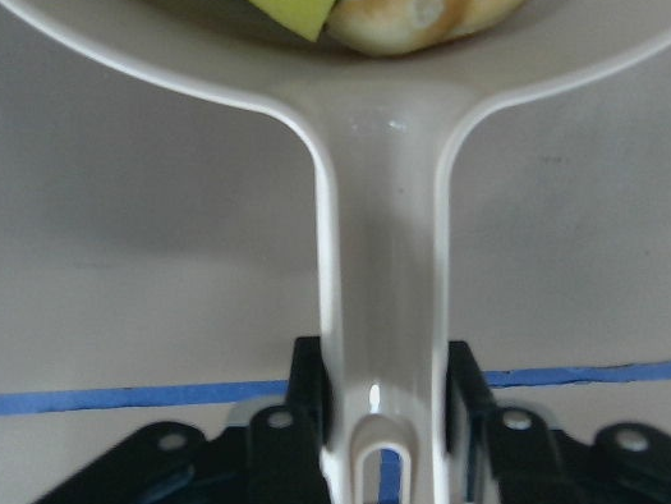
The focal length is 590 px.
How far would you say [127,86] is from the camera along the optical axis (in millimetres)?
179

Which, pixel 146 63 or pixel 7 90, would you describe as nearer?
pixel 146 63

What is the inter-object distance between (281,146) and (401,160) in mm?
64

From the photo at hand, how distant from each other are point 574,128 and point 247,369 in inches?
5.69

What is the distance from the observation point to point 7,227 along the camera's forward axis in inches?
7.56

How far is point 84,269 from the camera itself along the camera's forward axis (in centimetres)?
20.0

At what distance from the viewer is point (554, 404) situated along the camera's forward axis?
0.240 m

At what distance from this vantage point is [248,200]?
0.198 metres

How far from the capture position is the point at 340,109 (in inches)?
5.43

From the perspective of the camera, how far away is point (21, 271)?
0.198 meters

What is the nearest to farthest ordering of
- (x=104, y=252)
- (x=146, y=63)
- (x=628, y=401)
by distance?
1. (x=146, y=63)
2. (x=104, y=252)
3. (x=628, y=401)

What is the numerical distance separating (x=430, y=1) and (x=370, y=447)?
0.361ft

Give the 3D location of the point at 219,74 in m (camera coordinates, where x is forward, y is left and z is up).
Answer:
(0.133, 0.026, 0.040)

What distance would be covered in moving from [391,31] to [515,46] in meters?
0.032

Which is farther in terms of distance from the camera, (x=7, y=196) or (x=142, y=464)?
(x=7, y=196)

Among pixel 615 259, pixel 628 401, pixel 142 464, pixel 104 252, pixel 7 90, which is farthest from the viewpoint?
pixel 628 401

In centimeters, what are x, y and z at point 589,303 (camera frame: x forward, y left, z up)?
(22.7, -9.8, -2.0)

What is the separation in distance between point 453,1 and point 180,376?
0.155m

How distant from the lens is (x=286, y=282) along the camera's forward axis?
8.23 inches

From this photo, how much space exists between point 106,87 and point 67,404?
0.116 meters

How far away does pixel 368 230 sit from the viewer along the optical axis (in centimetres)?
14.2

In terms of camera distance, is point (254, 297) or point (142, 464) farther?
point (254, 297)

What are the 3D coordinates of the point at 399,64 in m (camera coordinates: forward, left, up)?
(0.152, -0.017, 0.048)
